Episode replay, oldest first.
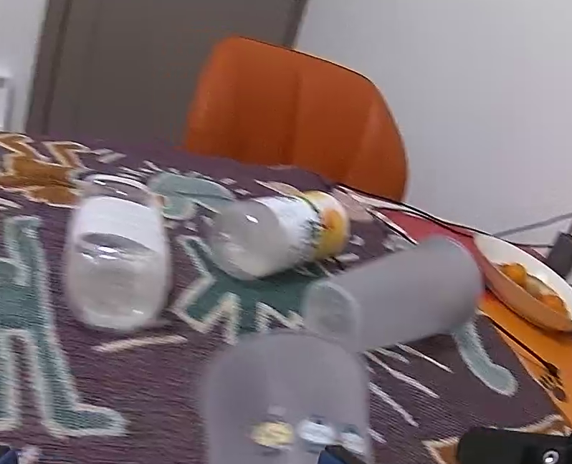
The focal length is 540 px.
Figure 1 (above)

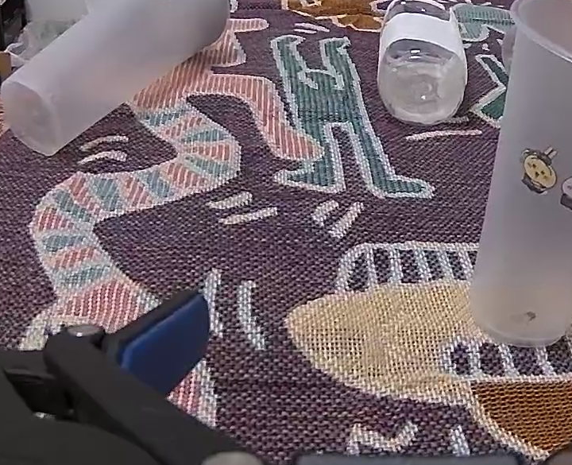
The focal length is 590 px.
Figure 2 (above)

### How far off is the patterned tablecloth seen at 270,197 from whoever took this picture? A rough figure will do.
around 35 cm

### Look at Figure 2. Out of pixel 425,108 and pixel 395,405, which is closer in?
pixel 395,405

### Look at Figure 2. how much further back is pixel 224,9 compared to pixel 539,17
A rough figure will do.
around 24 cm

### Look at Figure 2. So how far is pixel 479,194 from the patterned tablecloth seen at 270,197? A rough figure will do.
around 13 cm

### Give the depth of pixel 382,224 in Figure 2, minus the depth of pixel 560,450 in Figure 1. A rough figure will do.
18 cm

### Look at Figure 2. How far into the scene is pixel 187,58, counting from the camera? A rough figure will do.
around 47 cm

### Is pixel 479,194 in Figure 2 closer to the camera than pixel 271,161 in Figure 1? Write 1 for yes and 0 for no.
1

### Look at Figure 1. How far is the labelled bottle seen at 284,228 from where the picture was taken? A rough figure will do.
around 42 cm

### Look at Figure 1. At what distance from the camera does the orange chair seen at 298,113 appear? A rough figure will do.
around 102 cm

